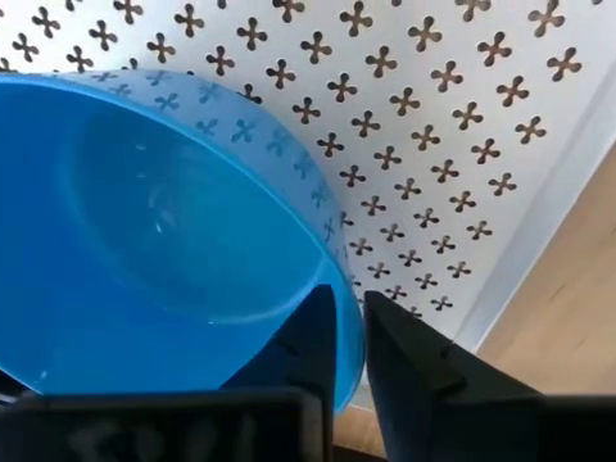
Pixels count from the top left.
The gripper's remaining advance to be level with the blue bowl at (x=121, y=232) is 45 mm.
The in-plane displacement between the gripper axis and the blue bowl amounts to 81 mm left and 4 mm up.
